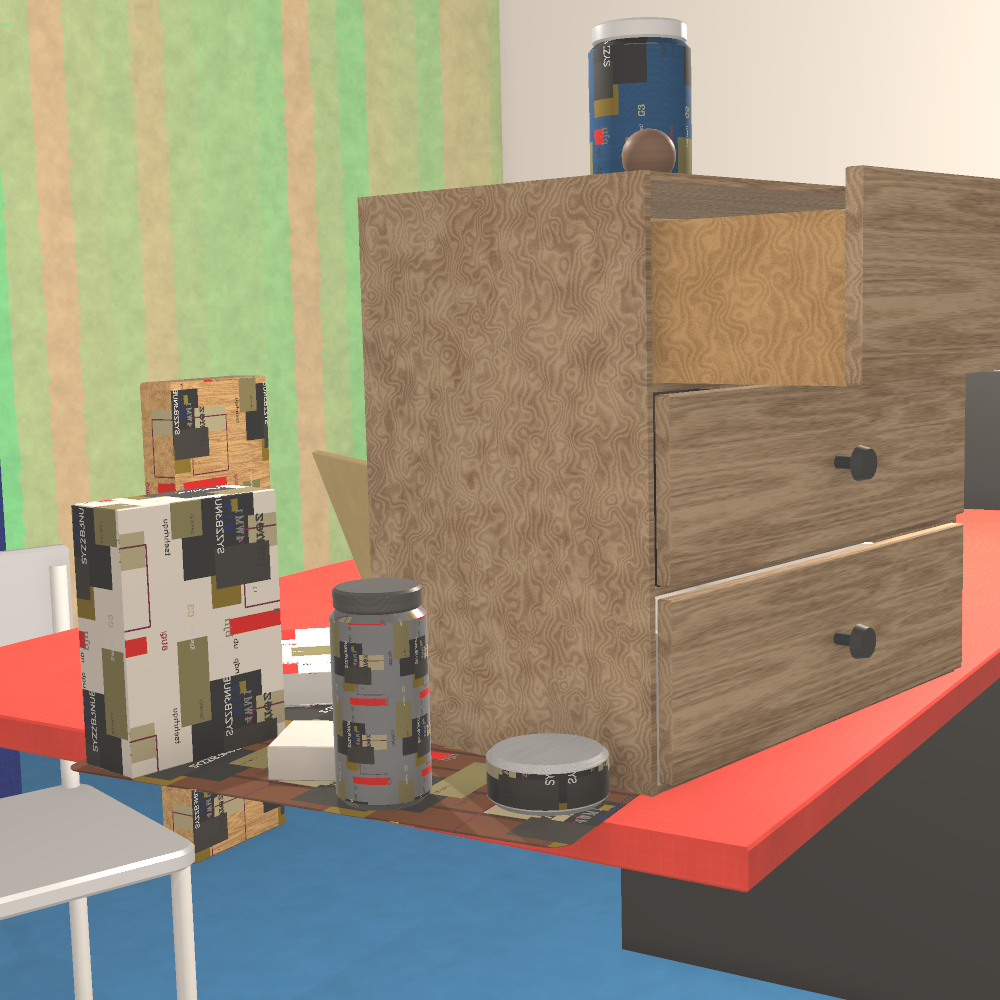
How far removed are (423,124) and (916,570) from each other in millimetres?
4250

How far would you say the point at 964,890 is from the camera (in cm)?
252.2

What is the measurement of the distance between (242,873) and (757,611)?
95.98 inches

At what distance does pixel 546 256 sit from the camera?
1071 mm

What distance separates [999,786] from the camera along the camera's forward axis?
2.470 meters

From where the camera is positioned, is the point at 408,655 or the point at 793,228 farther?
the point at 408,655

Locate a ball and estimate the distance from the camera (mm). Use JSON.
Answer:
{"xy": [649, 152], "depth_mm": 1104}

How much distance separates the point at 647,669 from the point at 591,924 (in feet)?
6.837

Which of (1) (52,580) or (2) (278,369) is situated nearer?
(1) (52,580)

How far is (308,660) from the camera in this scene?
4.495ft

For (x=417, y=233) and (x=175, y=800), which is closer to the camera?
(x=417, y=233)

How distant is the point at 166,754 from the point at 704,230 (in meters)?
0.553

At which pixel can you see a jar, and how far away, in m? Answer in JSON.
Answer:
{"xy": [639, 88], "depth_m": 1.178}

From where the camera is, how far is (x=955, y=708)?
1349mm

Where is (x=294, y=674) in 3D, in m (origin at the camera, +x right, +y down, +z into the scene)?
(-0.177, 0.151, 1.322)

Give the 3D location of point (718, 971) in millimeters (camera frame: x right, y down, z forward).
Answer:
(397, 856, 2781)

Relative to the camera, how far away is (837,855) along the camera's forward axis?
2634 millimetres

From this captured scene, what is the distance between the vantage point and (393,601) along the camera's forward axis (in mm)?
1027

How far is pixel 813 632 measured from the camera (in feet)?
3.879
